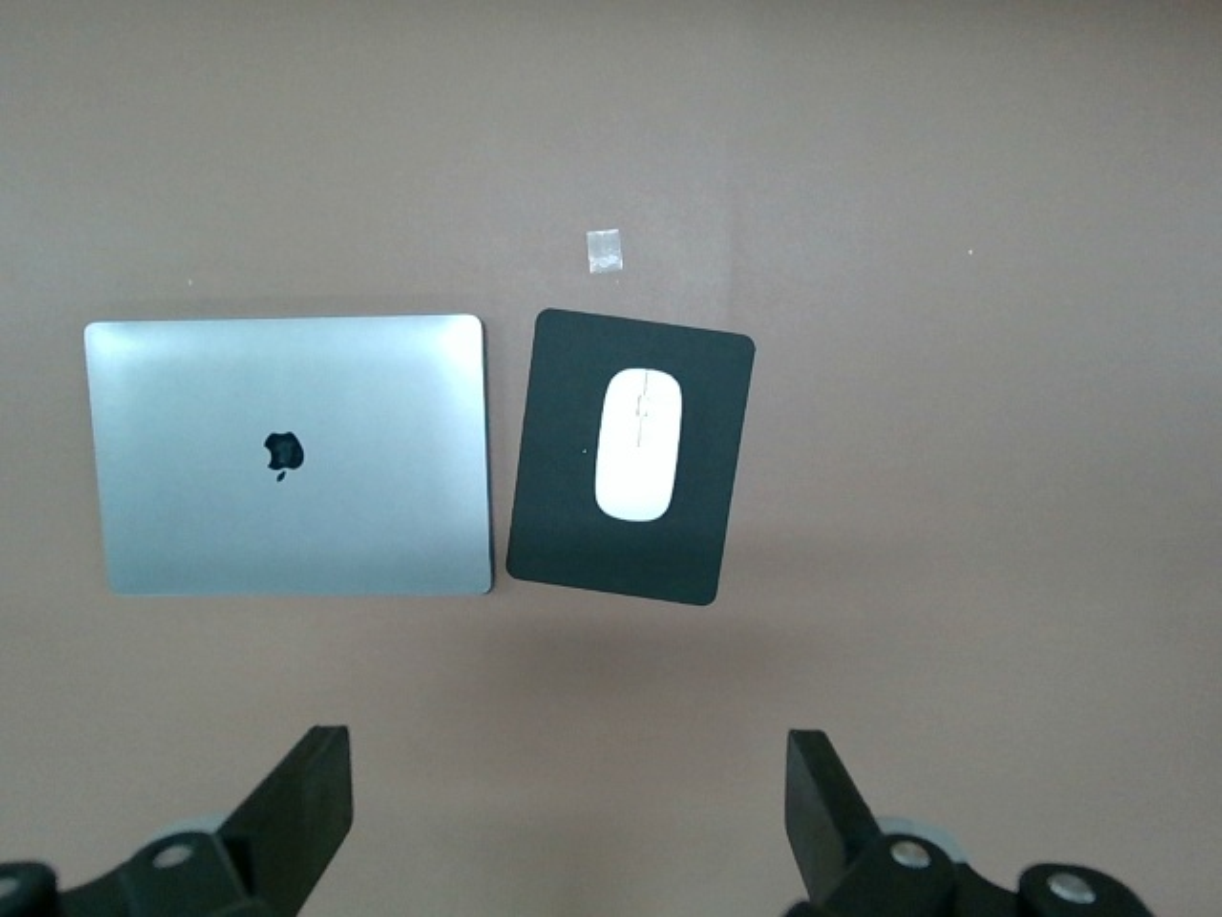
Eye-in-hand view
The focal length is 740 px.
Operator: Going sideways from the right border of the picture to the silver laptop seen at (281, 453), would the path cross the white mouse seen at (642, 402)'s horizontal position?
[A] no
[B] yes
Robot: [B]
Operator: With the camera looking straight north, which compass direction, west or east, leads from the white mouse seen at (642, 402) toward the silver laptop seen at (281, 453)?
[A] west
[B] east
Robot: [A]
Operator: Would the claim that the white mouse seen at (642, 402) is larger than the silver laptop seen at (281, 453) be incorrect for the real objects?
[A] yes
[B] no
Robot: [A]
